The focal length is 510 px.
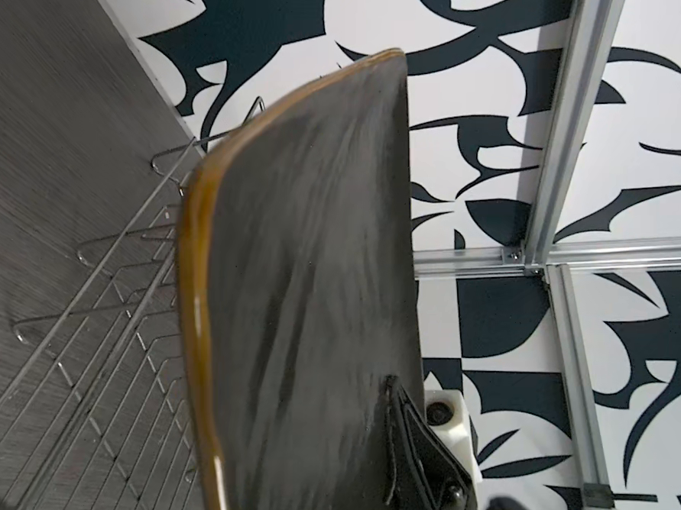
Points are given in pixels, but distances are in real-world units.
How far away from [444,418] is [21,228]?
31.1 centimetres

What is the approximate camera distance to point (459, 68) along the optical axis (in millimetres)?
569

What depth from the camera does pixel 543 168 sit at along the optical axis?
680 millimetres

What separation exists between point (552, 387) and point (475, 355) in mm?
108

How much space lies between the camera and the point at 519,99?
2.001 feet

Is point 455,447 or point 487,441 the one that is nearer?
point 455,447

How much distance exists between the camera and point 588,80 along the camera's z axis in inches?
21.01

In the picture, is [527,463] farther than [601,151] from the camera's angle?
Yes

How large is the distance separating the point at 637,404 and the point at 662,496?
0.108m

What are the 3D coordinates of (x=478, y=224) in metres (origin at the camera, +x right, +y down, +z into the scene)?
(0.201, -0.045, 0.842)

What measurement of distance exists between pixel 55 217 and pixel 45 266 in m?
0.037

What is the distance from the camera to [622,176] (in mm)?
730

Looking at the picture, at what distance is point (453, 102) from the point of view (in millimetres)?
612

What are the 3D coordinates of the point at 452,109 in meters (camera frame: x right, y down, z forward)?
(0.121, -0.157, 0.622)

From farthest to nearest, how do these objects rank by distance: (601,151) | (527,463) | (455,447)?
(527,463) > (601,151) > (455,447)

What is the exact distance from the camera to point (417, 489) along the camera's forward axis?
257 mm

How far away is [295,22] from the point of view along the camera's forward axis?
502 mm

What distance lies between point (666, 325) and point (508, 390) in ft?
0.757

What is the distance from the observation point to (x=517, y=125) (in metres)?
0.647

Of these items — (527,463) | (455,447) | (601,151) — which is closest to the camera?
(455,447)

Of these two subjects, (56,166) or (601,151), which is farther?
(601,151)

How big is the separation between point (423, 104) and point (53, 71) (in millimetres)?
404

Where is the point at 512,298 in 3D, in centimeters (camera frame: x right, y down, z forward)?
(26.3, 6.4, 89.6)
